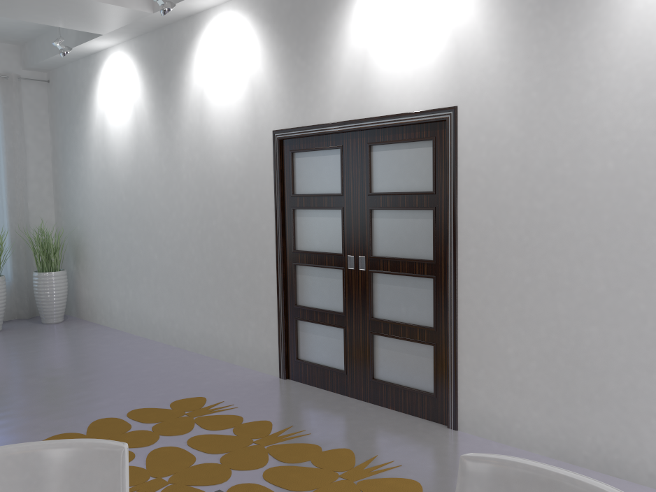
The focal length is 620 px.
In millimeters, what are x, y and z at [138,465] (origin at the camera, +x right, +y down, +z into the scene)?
(-1094, 1264, 3576)

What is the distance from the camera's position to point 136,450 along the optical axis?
12.4 feet

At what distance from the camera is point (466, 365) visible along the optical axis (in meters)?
3.90

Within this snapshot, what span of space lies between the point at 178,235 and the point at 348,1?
293 cm

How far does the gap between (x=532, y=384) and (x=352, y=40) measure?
8.51ft

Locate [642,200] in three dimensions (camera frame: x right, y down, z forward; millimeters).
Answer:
(1575, -229, 3095)

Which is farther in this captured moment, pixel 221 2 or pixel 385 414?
pixel 221 2

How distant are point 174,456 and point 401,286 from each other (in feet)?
5.97

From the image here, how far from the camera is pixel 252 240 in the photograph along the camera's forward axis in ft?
17.6

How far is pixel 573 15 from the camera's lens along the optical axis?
3271 millimetres

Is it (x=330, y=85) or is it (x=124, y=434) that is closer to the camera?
(x=124, y=434)

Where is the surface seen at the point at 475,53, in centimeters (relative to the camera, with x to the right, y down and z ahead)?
(88, -115, 370)

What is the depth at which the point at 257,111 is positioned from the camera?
518cm

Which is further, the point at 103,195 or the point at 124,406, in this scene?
the point at 103,195

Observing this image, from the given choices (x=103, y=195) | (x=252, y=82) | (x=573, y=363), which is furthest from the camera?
(x=103, y=195)

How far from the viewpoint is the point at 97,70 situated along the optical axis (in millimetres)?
7164

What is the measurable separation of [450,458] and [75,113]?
6287 mm

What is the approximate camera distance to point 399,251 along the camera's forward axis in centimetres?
426

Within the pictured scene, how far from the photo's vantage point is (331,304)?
15.7 feet

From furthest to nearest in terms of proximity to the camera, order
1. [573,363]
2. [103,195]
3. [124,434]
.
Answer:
[103,195] → [124,434] → [573,363]

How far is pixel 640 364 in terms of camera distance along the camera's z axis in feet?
10.4

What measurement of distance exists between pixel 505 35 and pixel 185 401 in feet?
11.0

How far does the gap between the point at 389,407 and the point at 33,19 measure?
15.6 feet
